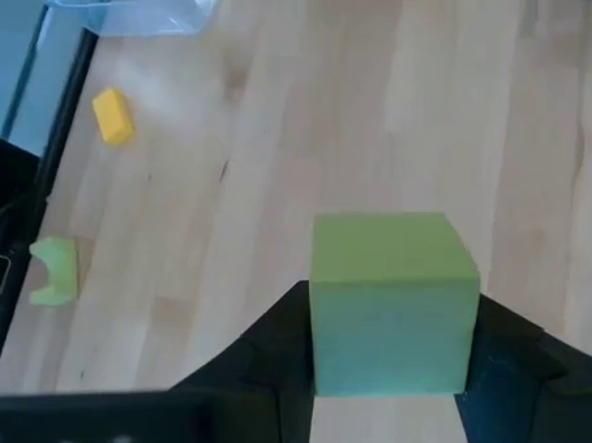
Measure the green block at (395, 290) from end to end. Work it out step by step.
Actual size ≈ 4.2 cm
Edges: (395, 214), (395, 394)
Size in pixels = 394 − 214 = 180 px
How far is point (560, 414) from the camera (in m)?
0.055
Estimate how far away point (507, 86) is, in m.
0.315
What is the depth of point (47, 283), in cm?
41.7
